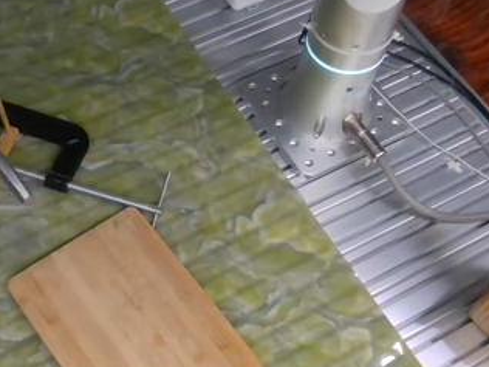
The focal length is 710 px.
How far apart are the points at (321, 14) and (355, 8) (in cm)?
6.8
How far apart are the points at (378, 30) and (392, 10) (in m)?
0.04
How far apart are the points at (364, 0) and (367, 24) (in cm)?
4.3
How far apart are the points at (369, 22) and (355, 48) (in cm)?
5.2
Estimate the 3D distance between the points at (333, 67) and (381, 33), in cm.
9.0
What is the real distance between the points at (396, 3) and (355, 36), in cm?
7.2
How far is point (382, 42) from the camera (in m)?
1.04
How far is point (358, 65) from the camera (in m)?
1.07
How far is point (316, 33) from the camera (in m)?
1.06
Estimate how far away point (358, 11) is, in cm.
97.7
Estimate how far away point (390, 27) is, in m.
1.02
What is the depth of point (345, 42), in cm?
103.0
